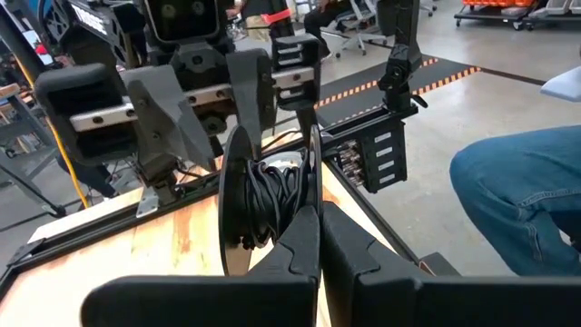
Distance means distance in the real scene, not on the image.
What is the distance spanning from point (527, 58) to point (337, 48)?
2.014m

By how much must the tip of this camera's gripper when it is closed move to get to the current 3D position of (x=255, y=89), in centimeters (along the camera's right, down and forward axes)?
(-3.4, -6.8, 7.6)

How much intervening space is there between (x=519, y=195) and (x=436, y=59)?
275.1 centimetres

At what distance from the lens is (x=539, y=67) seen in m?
2.218

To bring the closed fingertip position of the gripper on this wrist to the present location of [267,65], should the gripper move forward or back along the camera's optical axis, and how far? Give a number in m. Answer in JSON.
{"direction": "forward", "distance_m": 0.090}

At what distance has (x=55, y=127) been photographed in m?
0.175

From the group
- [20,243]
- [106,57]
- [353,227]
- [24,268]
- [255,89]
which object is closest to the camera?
[353,227]

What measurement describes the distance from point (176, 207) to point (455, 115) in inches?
78.16

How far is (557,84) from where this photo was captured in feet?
2.373

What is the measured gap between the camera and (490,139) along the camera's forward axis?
653mm

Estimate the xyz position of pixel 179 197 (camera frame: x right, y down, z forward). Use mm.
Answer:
(-268, 74, 693)

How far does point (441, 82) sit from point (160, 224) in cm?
253.6

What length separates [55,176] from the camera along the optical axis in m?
2.937

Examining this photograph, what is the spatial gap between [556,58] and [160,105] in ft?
10.086

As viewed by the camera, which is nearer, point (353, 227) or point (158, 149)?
point (353, 227)

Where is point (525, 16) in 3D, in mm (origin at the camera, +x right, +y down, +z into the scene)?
(2246, -1445, 2816)

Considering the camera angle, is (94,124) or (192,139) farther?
(94,124)

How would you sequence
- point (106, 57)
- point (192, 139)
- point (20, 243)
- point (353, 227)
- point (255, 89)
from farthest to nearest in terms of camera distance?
point (20, 243)
point (106, 57)
point (255, 89)
point (192, 139)
point (353, 227)

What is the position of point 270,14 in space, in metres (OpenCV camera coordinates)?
(-0.043, -0.284, 0.550)

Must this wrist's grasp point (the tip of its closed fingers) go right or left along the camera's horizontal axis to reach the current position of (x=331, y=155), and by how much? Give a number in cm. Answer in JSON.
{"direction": "right", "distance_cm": 8.1}

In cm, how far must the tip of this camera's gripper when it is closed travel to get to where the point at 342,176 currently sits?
52.5

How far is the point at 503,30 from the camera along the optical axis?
306.3cm

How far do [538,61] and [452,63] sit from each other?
0.635 metres

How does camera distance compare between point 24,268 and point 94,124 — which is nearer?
point 94,124

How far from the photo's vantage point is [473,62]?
8.588ft

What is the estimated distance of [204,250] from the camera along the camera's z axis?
553mm

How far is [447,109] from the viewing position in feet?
6.953
